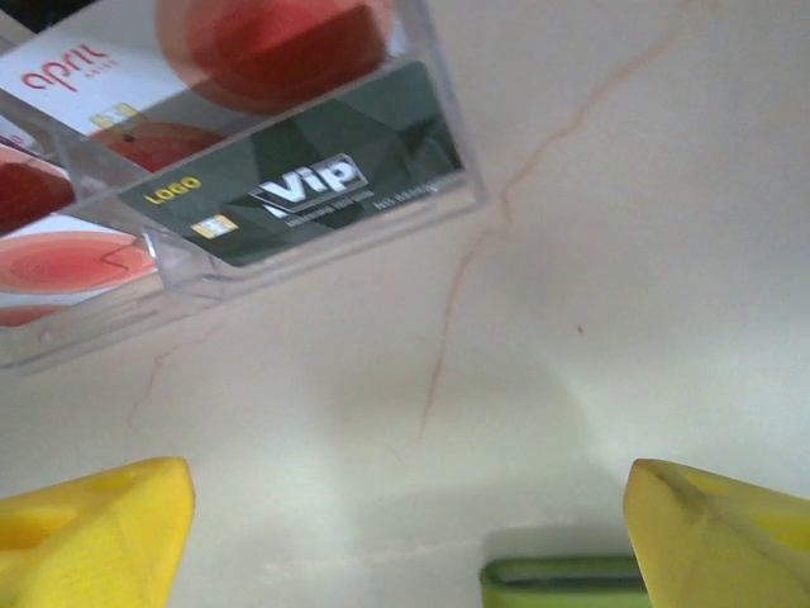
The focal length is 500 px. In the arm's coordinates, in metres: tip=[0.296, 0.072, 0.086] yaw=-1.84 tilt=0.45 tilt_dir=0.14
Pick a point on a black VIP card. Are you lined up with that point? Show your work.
Black VIP card: pixel (323, 172)
Spot straight below the gripper: (450, 391)
Offset right in the image ≈ -0.033 m
Offset up in the image ≈ 0.067 m
Image right, in the arm's axes = (cos(yaw), sin(yaw)) = (cos(-1.84), sin(-1.84)) = (-0.266, -0.964)
Image up, in the arm's axes = (-sin(yaw), cos(yaw)) = (0.964, -0.266)
Move = offset right × image right + offset up × image up = -0.033 × (-0.266, -0.964) + 0.067 × (0.964, -0.266) = (0.073, 0.014) m
New position = tip + move = (0.296, 0.072) + (0.073, 0.014) = (0.369, 0.086) m
Distance to move = √(0.073² + 0.014²) = 0.074 m
Lined up (within 0.02 m)? 0.074 ≥ 0.02, so no
